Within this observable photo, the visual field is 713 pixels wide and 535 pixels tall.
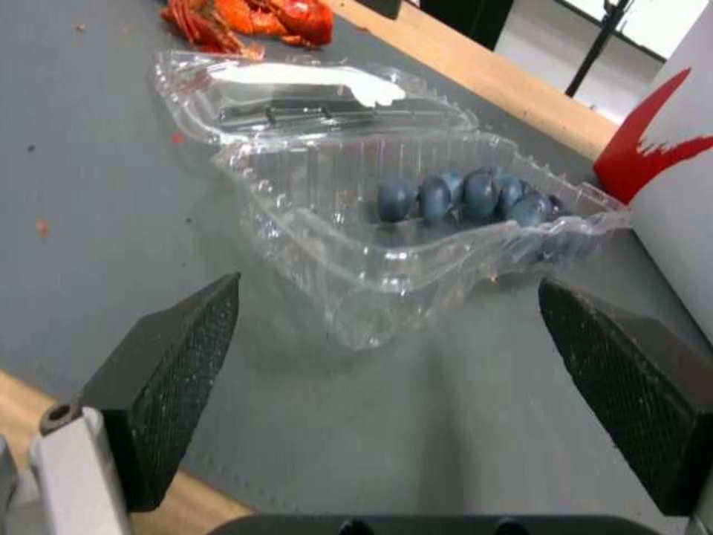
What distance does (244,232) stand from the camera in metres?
0.15

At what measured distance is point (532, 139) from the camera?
1.250 feet

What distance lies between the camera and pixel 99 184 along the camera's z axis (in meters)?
0.14

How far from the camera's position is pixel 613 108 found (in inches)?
93.14

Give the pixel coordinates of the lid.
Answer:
(312, 92)

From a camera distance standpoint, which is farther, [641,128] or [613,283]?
[641,128]

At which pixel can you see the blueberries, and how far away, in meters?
(475, 195), 0.204 meters

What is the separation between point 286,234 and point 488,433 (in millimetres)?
99

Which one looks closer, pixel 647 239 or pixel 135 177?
pixel 135 177

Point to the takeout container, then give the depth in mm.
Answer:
[415,222], 199 mm

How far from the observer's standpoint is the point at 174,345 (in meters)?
0.08

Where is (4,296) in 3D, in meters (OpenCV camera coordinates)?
(-0.105, 0.005, 0.106)

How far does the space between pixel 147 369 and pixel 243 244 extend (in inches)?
3.22

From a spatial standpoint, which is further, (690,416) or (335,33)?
(335,33)

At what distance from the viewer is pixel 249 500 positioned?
98 millimetres

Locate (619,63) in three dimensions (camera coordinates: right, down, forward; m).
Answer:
(1.639, -0.981, 2.241)

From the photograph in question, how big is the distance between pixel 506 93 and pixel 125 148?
0.45 metres

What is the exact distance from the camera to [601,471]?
14.5 cm

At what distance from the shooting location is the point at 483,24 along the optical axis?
2313mm

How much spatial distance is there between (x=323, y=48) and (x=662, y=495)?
32.4 cm
